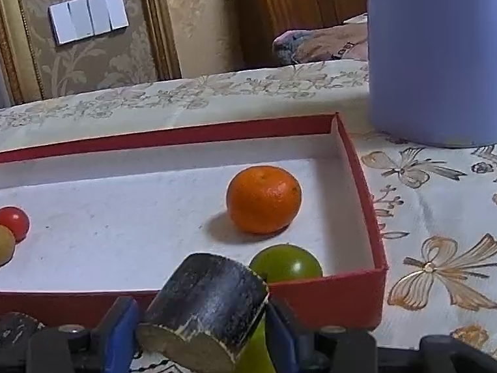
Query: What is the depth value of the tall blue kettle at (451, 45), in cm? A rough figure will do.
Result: 33 cm.
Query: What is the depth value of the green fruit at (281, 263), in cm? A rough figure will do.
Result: 21 cm.
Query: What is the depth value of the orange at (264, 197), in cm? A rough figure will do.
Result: 28 cm.
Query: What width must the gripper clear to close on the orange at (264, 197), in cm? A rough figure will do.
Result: 4 cm.
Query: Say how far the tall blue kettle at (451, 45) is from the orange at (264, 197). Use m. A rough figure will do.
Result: 0.20 m.
